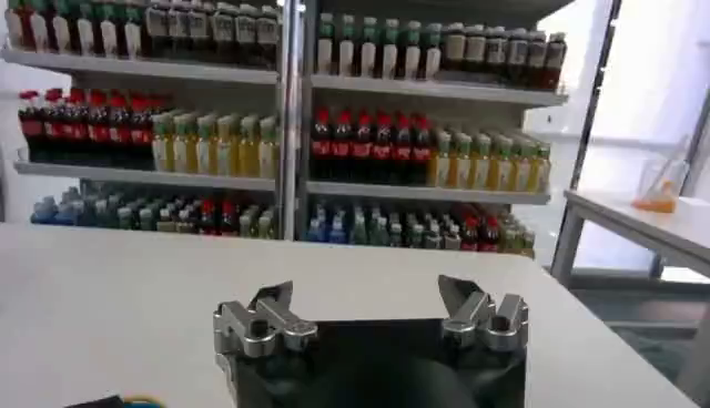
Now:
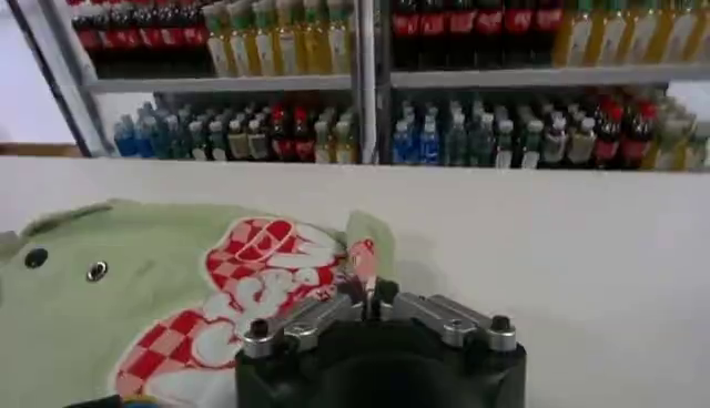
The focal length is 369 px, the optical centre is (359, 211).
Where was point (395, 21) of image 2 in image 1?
[313, 144]
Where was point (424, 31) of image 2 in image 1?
[333, 153]
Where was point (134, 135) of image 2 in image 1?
[56, 215]
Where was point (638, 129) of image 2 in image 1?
[489, 235]
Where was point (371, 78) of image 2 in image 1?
[291, 182]
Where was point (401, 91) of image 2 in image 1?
[315, 196]
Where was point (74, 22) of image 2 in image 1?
[22, 112]
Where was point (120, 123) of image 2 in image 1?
[41, 203]
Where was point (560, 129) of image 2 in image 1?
[436, 232]
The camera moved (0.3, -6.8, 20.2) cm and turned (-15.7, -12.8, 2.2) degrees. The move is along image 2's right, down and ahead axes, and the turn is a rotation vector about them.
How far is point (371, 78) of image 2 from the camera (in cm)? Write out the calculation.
Match in image 1: (291, 182)
Lens distortion: small
With the camera's turn undone = (291, 182) rotated by (15.7, 12.8, -2.2) degrees = (370, 78)
Shift in x = 370 − 371 = -1 px, too small to triangulate
Estimated depth ≈ 95.0 cm
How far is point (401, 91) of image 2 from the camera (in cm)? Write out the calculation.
Match in image 1: (315, 196)
Lens distortion: small
With the camera's turn undone = (315, 196) rotated by (15.7, 12.8, -2.2) degrees = (396, 91)
Shift in x = 396 − 401 = -5 px, too small to triangulate
Estimated depth ≈ 125.5 cm
